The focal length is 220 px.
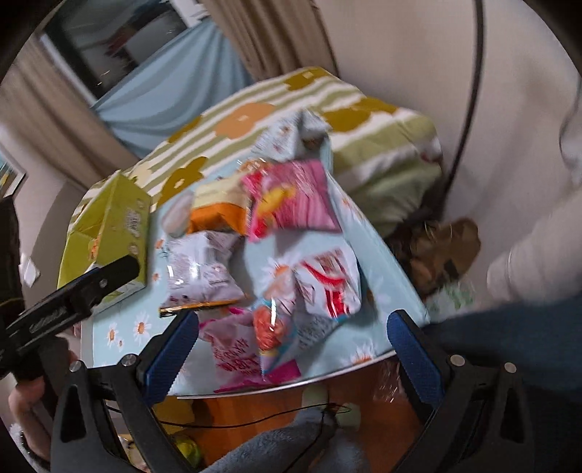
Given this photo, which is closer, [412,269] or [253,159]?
[253,159]

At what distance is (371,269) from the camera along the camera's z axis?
18.1 centimetres

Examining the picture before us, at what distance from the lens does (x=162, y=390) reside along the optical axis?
2.49 inches

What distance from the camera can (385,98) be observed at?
77.3cm

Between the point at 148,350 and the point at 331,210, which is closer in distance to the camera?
the point at 148,350

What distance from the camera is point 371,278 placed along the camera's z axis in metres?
0.18

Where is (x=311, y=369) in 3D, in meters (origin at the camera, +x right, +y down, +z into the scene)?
(0.020, 0.121, 0.200)

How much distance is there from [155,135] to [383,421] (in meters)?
2.13

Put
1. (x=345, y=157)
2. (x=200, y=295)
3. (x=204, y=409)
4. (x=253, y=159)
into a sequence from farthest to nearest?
(x=204, y=409) > (x=345, y=157) > (x=253, y=159) > (x=200, y=295)

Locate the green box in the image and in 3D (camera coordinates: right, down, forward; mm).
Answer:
(108,233), at (-318, -26, 294)

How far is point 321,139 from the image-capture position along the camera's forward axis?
315 millimetres

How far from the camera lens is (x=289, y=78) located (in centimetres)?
92.5

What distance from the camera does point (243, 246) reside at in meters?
0.31

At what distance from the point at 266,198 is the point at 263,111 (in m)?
0.80

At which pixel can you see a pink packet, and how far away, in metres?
[236, 360], 0.202 metres

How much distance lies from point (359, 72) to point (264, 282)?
1.15 meters

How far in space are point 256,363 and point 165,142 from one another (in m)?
1.36

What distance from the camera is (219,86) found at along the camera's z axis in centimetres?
117.9

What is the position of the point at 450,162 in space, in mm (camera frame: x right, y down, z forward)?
(541, -288, 575)
